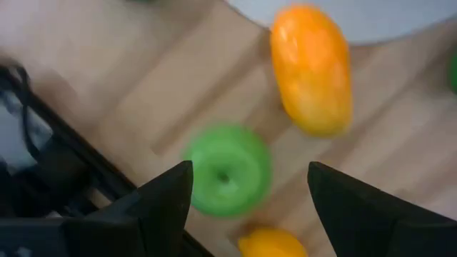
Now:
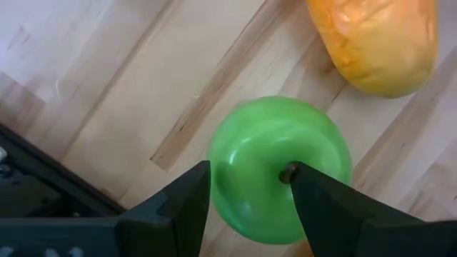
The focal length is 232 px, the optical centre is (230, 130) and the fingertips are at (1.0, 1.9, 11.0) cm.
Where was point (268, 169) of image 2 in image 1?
[218, 173]
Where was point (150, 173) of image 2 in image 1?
[147, 155]
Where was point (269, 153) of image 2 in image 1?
[218, 164]
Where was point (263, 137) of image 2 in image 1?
[212, 154]
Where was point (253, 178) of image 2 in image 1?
[206, 178]
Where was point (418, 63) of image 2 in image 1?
[331, 123]
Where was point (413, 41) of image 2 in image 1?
[327, 111]
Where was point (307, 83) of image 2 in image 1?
[268, 113]
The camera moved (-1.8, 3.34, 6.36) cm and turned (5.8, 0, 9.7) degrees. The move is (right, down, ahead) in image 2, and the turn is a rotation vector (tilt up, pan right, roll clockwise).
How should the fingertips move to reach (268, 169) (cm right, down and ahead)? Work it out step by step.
In image 1: (218, 173)
Lens distortion: small
Corrected for the turn = (218, 173) rotated by (-5.8, 0, -9.7) degrees = (227, 199)
Shift in x = 227 - 268 = -41 px
Pixels from centre = 227 - 230 = -3 px
Depth = (focal length * move right - pixels from centre * move ahead) / shift = (232 * (-1.8) - (-3) * 6.36) / (-41) = (-417.6 - (-19.08)) / (-41) = -398.52 / (-41) = 9.7 cm
Right of the camera = (x - centre x) * depth / focal length = (268 - 230) * 9.7 / 232 = 1.6 cm
Down from the camera = (y - centre y) * depth / focal length = (169 - 130) * 9.7 / 232 = 1.6 cm
Offset = (right, down, depth) - fingertips = (1.6, 1.6, 9.7) - (1.0, 1.9, 11.0) = (0.6, -0.3, -1.3) cm
Between the fingers? yes
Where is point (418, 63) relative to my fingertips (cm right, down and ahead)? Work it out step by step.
In image 1: (331, 123)
Lens distortion: small
Corrected for the turn = (331, 123) rotated by (-5.8, 0, -9.7) degrees = (330, 129)
Shift in x = 330 - 418 = -88 px
Pixels from centre = 330 - 230 = 100 px
Depth = (focal length * move right - pixels from centre * move ahead) / shift = (232 * (-1.8) - 100 * 6.36) / (-88) = (-417.6 - 636) / (-88) = -1053.6 / (-88) = 12.0 cm
Right of the camera ≈ 9.9 cm
Down from the camera ≈ -3.5 cm
Offset = (right, down, depth) - fingertips = (9.9, -3.5, 12.0) - (1.0, 1.9, 11.0) = (8.9, -5.4, 1.0) cm
Between the fingers? no
